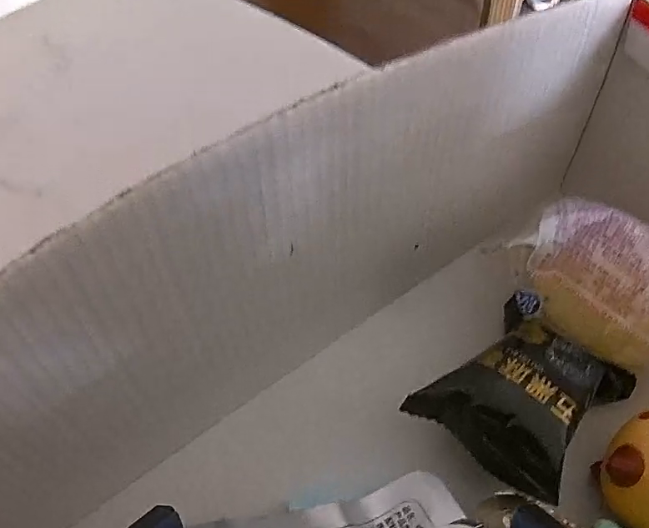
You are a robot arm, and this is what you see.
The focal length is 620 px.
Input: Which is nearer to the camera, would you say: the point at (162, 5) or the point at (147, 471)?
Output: The point at (147, 471)
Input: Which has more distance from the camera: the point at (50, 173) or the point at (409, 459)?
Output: The point at (50, 173)
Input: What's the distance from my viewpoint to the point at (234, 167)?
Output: 0.132 meters
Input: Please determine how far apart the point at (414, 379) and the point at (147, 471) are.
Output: 0.096 meters
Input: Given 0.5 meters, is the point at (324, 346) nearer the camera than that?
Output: Yep
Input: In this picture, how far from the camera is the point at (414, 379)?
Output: 0.212 meters
